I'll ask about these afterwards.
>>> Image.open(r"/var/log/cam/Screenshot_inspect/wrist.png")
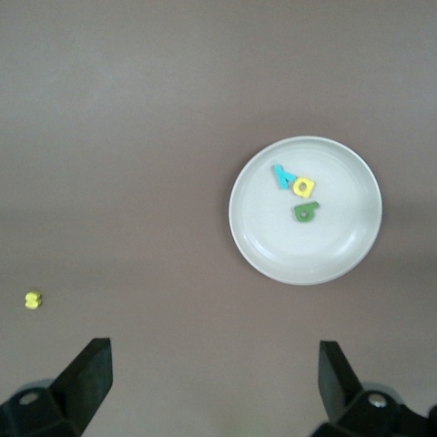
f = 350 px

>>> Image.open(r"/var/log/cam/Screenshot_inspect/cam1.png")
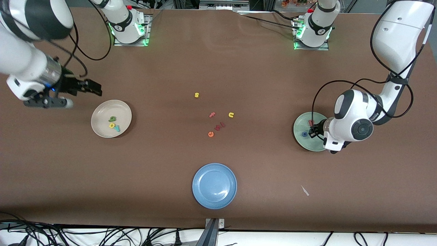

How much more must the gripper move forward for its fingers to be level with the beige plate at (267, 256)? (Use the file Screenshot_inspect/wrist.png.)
12.9 inches
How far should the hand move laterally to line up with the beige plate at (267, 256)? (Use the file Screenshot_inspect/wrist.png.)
1.9 inches to the right
